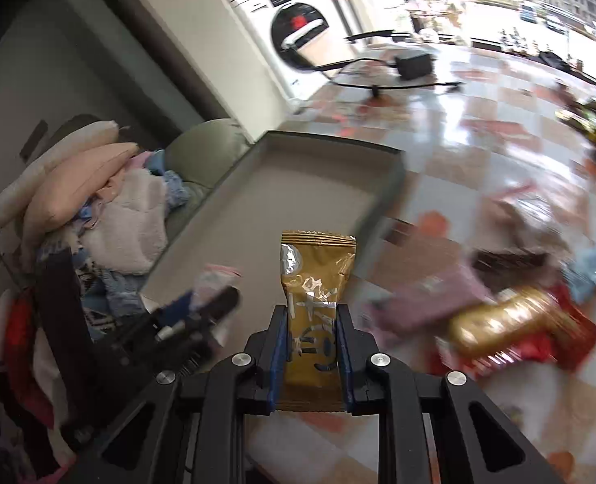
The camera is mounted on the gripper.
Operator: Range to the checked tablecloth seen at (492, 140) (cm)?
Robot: approximately 20.4 cm
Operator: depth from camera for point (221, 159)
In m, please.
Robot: approximately 0.639 m
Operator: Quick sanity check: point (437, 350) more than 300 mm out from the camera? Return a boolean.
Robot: false
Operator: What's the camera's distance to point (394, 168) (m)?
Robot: approximately 0.199 m
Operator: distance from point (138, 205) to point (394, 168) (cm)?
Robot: approximately 64.5 cm
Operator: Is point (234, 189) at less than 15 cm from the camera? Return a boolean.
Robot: false
